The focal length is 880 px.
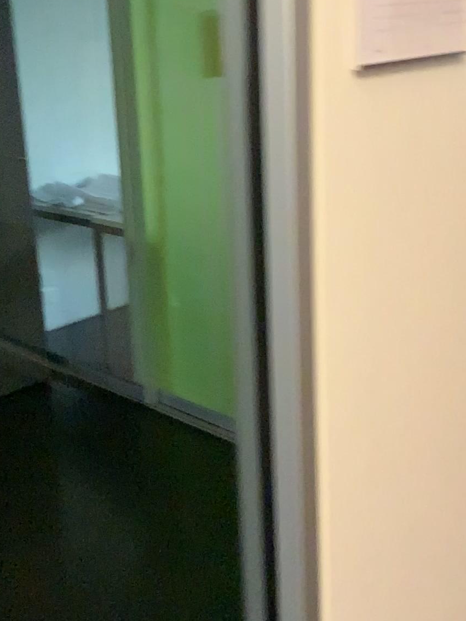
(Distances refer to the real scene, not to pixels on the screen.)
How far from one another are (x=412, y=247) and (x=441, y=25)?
249 mm

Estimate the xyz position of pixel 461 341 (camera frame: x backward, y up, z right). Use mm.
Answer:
(-1146, -39, 292)

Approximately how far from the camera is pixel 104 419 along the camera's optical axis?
3.65 m

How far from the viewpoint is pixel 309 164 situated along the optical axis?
846 millimetres

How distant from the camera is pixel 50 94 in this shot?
4372 millimetres

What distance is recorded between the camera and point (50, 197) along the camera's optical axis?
14.4 feet

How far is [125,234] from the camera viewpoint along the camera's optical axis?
3.52m

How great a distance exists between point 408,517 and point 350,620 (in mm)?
145

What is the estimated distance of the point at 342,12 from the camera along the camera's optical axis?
0.84 m

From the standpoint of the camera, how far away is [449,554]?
1.24m

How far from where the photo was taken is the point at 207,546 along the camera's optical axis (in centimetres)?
276

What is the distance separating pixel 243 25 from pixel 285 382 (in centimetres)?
36

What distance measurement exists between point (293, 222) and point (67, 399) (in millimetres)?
3122

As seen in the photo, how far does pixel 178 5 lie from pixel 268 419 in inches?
97.3

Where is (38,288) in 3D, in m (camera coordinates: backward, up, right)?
(-4.46, 0.11, -1.00)

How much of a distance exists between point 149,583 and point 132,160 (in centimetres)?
161

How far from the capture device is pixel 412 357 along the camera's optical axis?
3.49 feet

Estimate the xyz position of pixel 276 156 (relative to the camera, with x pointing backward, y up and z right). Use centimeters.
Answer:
(-84, 15, 4)
